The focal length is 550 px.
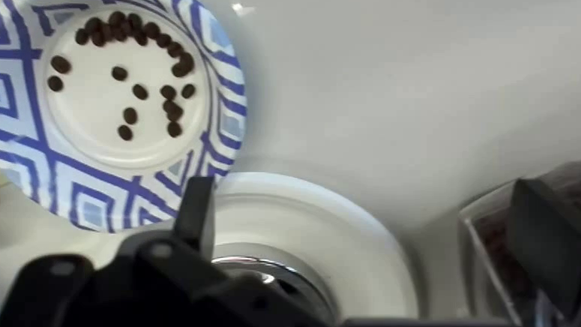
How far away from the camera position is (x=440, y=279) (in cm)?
38.4

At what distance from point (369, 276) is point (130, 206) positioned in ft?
0.547

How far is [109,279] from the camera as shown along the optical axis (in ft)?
0.368

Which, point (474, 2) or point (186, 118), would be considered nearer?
point (474, 2)

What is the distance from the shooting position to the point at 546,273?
0.475 feet

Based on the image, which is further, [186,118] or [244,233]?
[244,233]

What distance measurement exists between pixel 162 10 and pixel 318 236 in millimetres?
176

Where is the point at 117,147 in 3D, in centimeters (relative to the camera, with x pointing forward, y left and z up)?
(33.7, 10.8, 1.0)

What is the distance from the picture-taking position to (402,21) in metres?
0.312

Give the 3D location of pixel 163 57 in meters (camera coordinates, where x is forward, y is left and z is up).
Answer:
(0.317, 0.075, 0.062)

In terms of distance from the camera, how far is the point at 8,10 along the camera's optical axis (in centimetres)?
27.2

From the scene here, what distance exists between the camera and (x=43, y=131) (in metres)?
0.323

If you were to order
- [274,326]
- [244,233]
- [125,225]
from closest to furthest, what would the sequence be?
[274,326] → [125,225] → [244,233]

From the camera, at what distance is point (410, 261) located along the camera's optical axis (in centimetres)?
37.9

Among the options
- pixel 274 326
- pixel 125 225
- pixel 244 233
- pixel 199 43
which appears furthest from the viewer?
pixel 244 233

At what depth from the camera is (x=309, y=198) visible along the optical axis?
33.8 cm

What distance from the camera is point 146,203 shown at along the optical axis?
32.1 centimetres

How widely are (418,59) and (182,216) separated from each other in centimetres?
22.8

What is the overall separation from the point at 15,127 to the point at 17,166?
0.075ft

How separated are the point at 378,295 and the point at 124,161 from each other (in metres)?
0.193

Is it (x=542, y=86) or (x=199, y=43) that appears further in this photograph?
(x=542, y=86)

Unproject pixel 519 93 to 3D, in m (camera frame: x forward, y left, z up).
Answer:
(0.329, -0.133, 0.041)

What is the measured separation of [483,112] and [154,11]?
0.656 ft
